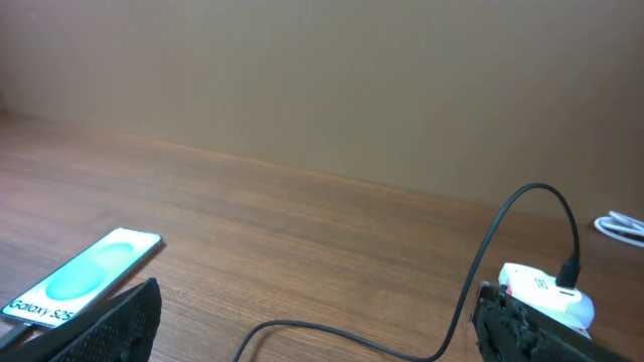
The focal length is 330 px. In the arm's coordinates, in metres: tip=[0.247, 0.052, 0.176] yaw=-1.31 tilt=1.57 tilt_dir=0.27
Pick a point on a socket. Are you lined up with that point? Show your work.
Socket: at (548, 293)
Where the gripper would land if lowered vertically: below the image
Offset right in the image ~ 0.229 m
Offset up in the image ~ 0.164 m
Image right, in the arm's axes = (cos(yaw), sin(yaw)) = (cos(-1.31), sin(-1.31)) = (0.258, -0.966)
Image up, in the arm's axes = (-sin(yaw), cos(yaw)) = (0.966, 0.258)
Move = offset right * image right + offset up * image up = 0.229 * (0.258, -0.966) + 0.164 * (0.966, 0.258) = (0.218, -0.179) m
Target = tip + move = (0.247, 0.052) + (0.218, -0.179) = (0.465, -0.127) m
Length of the move = sqrt(0.218**2 + (-0.179)**2) = 0.282 m
Lined up (within 0.02 m)? 0.282 >= 0.02, so no
